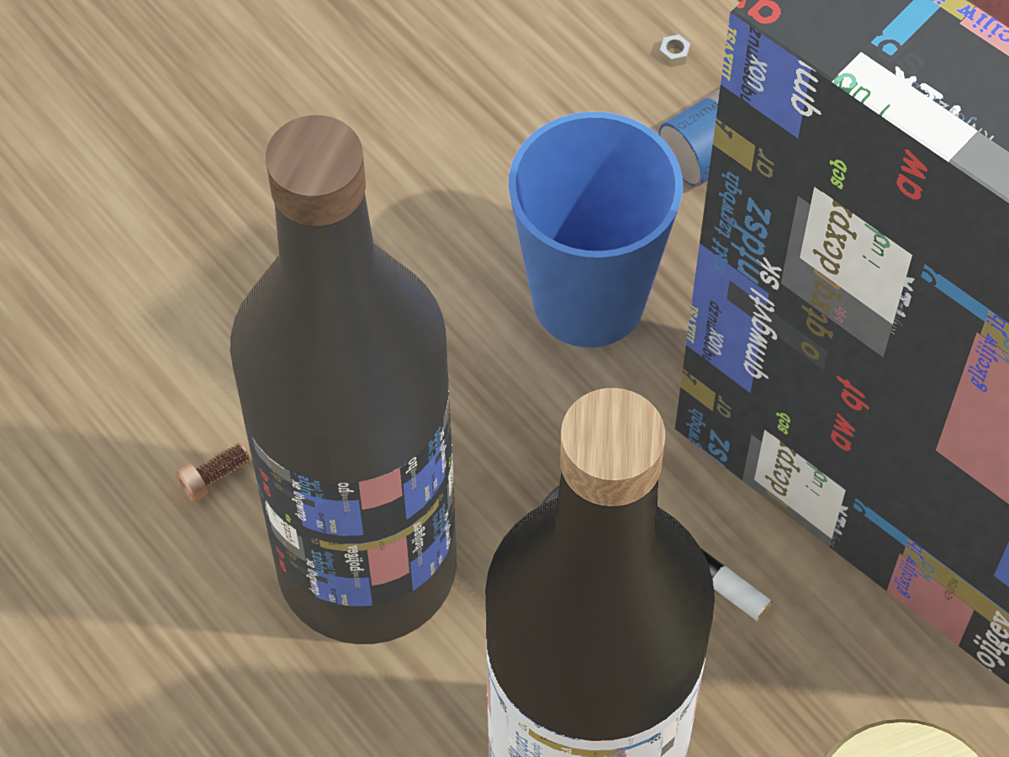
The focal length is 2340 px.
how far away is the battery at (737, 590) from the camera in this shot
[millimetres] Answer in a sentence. The distance from the camera to the battery at (737, 590) is 967 mm.
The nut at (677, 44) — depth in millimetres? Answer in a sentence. The camera's distance to the nut at (677, 44) comes out to 1110 mm.
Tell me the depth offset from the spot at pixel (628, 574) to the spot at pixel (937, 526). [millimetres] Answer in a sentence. The spot at pixel (937, 526) is farther from the camera than the spot at pixel (628, 574) by 180 mm.
